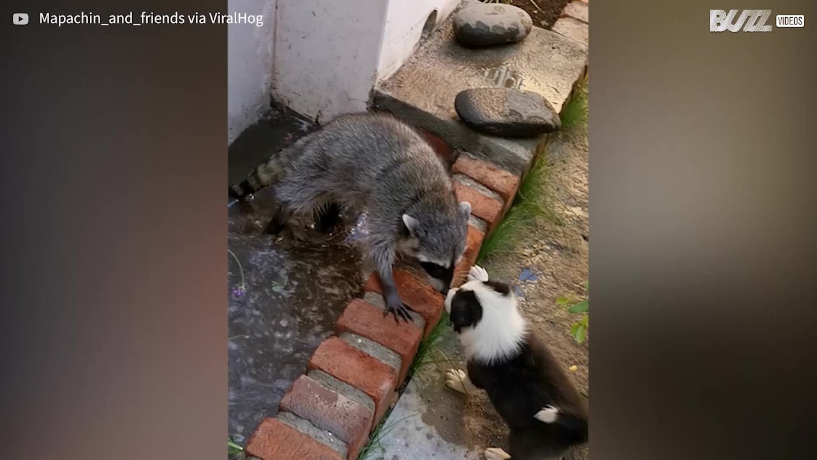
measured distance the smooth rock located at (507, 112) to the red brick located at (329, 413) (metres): 0.73
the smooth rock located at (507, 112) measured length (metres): 0.23
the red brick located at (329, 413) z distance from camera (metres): 2.04
